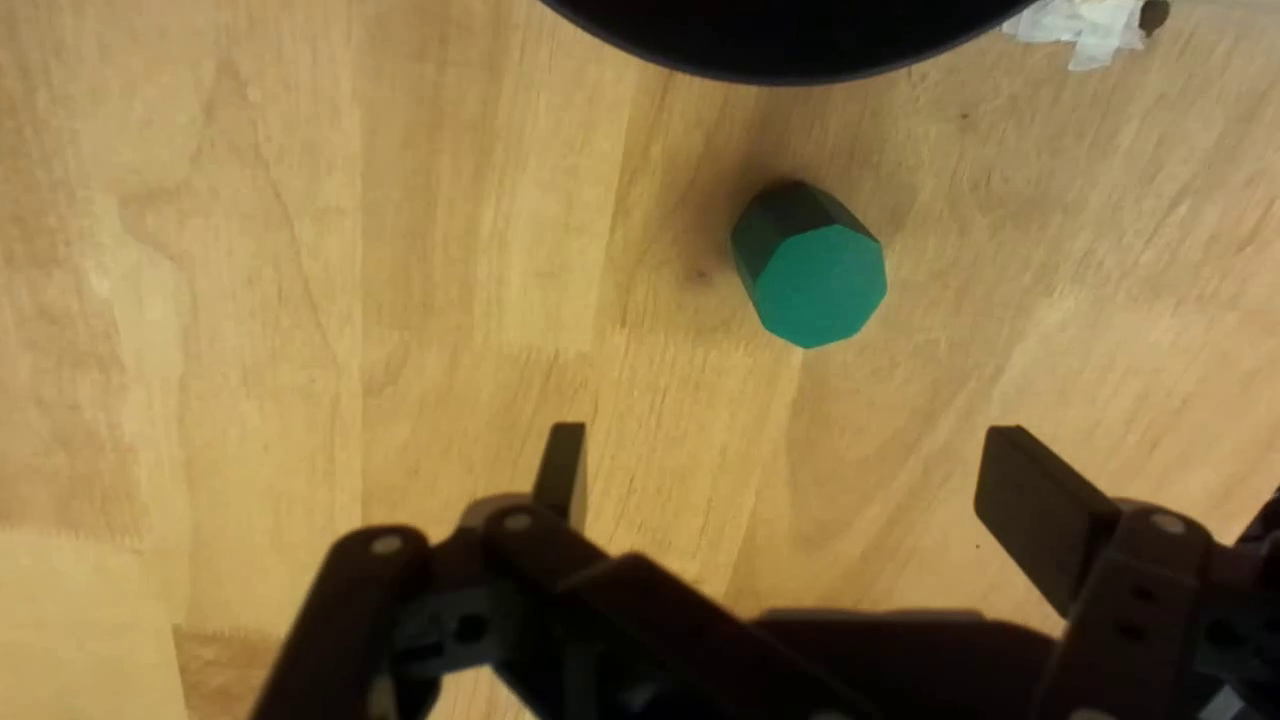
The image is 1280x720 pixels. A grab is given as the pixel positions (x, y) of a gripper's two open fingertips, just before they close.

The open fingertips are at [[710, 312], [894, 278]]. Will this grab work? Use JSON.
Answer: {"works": true}

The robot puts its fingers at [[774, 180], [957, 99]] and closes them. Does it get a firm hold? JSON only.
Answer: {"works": false, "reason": "finger_hits_object"}

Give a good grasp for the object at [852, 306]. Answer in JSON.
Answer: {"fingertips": [[715, 304], [882, 191]]}

